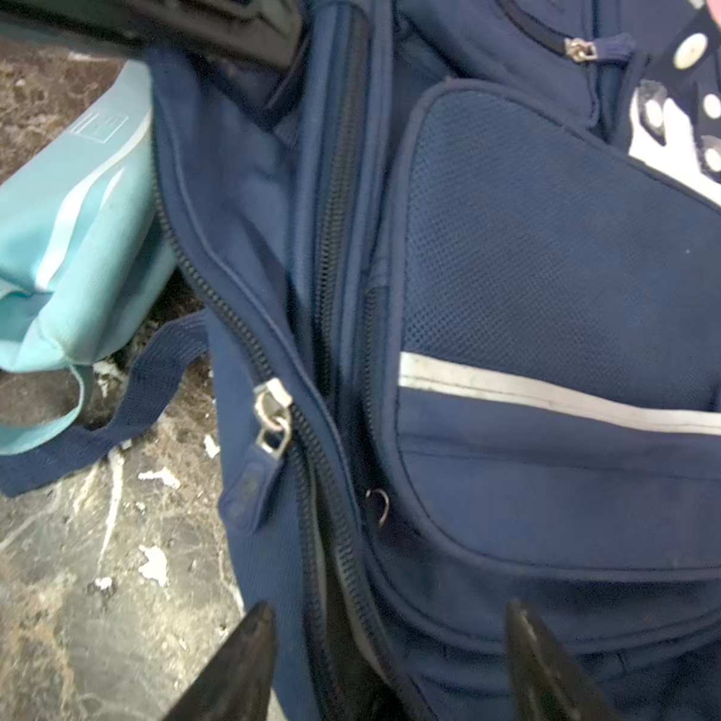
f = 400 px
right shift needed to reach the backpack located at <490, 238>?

yes

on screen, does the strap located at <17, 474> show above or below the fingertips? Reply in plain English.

In the image, the strap located at <17, 474> is above the fingertips.

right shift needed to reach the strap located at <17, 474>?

no

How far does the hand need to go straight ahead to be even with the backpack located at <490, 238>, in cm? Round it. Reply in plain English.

The approach depth from the fingertips to the backpack located at <490, 238> is about 9 cm.

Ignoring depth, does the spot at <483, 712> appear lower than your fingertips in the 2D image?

Yes.

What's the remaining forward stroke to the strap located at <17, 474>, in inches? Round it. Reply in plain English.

Only counting the approach direction, the strap located at <17, 474> is forward of the fingertip plane by 3 in.

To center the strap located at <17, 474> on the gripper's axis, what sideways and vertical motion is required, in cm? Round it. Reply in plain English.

The alignment correction needed for the strap located at <17, 474> in the gripper's frame is 17 cm left and 4 cm down.

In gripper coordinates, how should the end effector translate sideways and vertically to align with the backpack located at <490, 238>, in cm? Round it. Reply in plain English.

The alignment correction needed for the backpack located at <490, 238> in the end effector's frame is 4 cm right and 6 cm up.

